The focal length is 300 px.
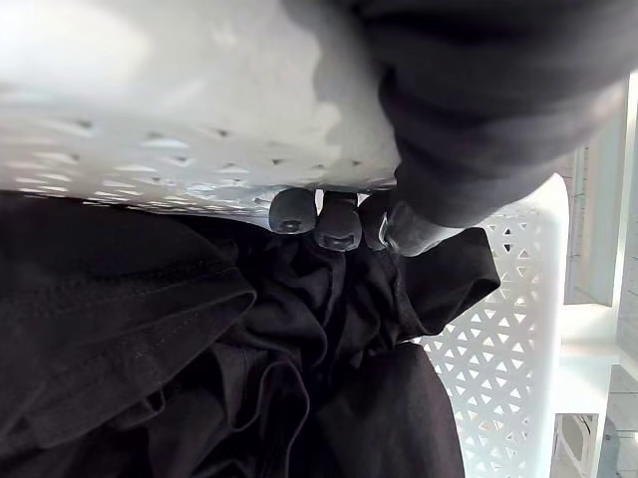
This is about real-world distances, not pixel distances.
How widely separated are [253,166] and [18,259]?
7.7 centimetres

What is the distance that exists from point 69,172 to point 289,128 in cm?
6.4

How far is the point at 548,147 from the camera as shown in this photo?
4.9cm

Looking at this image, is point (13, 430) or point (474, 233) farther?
point (474, 233)

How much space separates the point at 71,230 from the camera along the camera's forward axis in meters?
0.101

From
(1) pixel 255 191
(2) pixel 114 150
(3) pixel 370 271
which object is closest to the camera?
(2) pixel 114 150

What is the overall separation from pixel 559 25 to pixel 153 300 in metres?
0.118

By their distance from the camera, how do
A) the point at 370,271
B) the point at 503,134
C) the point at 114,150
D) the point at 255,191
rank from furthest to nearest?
the point at 370,271, the point at 255,191, the point at 114,150, the point at 503,134

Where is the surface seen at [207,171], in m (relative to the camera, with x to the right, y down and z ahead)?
(-0.033, -0.021, 0.084)

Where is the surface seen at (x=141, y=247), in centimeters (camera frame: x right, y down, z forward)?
(-6.9, 0.0, 11.3)

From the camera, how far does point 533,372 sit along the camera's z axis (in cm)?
18.3

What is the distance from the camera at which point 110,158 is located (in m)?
0.073

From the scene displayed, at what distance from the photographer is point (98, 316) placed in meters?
0.092

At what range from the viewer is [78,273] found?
96 mm

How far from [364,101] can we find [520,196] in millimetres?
38

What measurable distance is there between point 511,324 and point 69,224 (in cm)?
22.9

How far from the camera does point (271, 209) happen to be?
0.337 ft

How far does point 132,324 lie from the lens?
96 millimetres

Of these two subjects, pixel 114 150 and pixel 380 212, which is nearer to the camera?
pixel 114 150

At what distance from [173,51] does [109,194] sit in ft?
0.267

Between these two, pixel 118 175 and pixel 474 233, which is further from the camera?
pixel 474 233

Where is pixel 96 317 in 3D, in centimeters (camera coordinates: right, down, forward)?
(-6.9, 2.1, 9.1)

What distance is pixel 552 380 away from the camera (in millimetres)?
181
